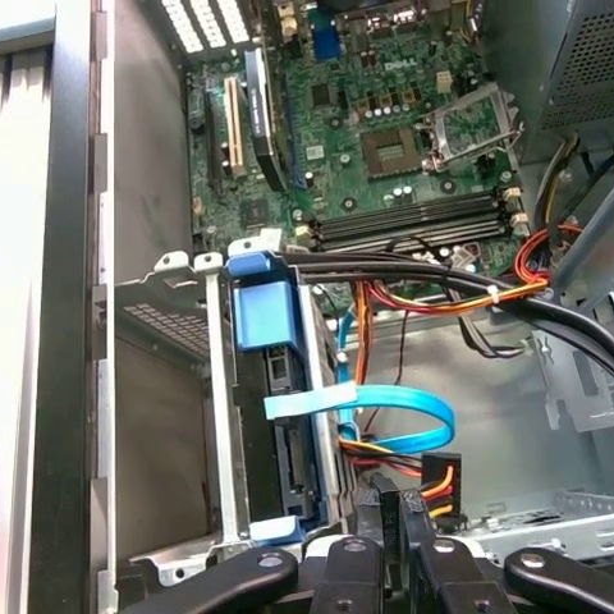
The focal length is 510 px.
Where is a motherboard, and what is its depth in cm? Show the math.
Position in the image: (375, 143)
Edges: (189, 140), (514, 140)
Span in the image = 514 - 189 = 325 px
Real span: about 25.5 cm
Distance from the camera = focal length * real span / span in the image = 510 * 25.5 / 325 = 40.0 cm
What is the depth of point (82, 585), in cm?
16.8
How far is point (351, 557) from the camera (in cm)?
10.9
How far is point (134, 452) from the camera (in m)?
0.25
